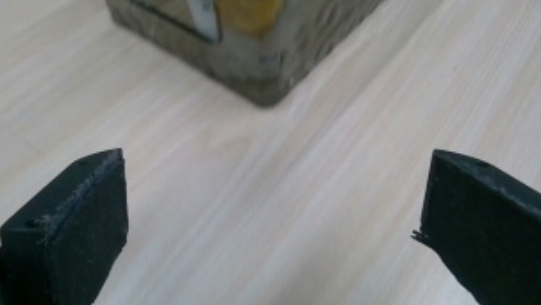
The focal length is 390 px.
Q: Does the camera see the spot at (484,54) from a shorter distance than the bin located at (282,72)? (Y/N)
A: N
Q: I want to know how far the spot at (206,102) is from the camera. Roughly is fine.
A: 23 cm
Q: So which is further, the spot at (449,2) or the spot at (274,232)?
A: the spot at (449,2)
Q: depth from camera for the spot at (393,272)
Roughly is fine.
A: 17 cm
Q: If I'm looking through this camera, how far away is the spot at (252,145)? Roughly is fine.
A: 21 cm
